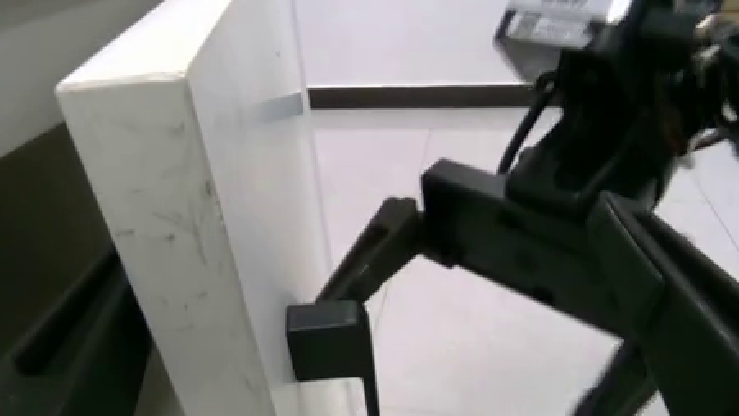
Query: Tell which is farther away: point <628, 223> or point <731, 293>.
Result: That would be point <628, 223>.
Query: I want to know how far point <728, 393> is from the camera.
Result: I'd estimate 80 millimeters.
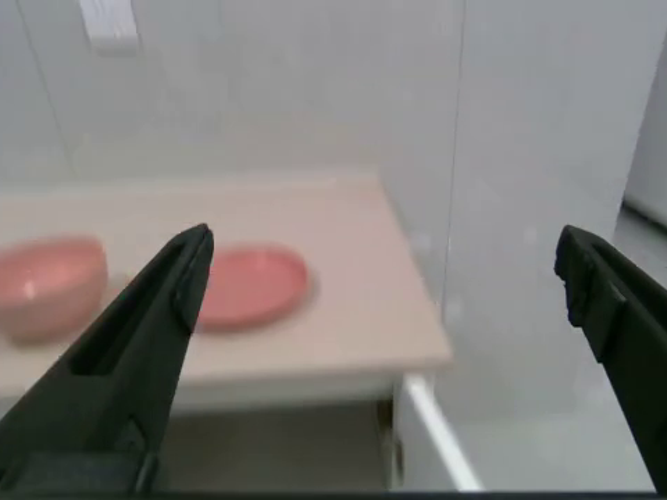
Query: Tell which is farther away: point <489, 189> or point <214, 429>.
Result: That would be point <489, 189>.
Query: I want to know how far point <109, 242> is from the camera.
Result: I'd estimate 696 millimeters.
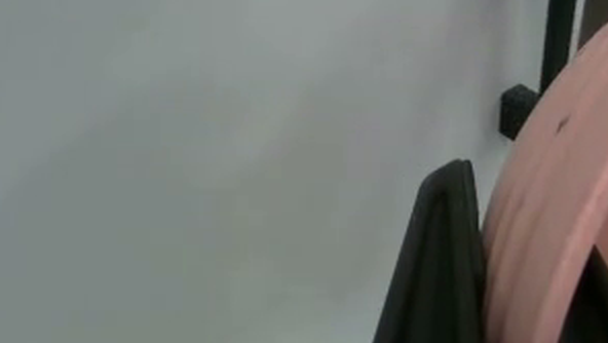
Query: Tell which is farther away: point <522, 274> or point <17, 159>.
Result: That would be point <17, 159>.
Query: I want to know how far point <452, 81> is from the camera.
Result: I'd estimate 255 millimeters.
